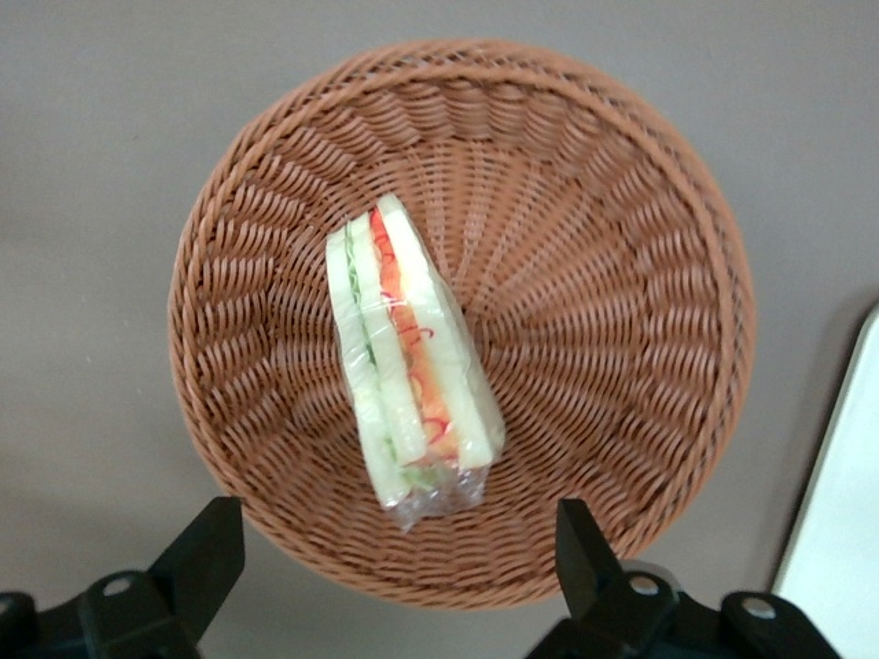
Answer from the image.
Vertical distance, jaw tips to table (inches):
6.5
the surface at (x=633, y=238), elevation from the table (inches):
0.7
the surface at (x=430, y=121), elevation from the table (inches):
1.1
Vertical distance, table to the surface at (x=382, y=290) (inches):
2.9
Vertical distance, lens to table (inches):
12.4
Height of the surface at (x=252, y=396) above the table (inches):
1.1
